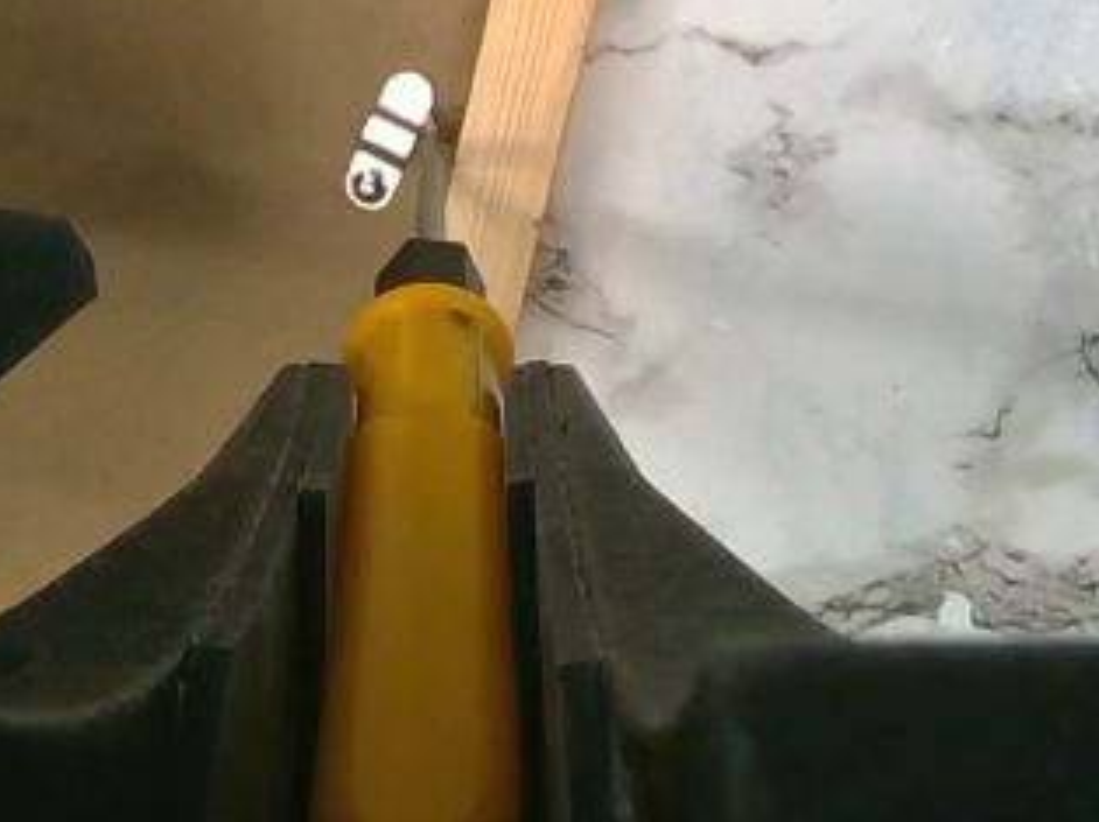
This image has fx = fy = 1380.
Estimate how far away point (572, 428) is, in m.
0.121
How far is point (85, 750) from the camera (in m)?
0.054
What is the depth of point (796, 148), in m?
0.214
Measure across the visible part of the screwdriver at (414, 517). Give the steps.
True size ≈ 1.4 cm
Endpoints: (341, 517), (505, 517)
Size in pixels = 505 - 341 = 164 px
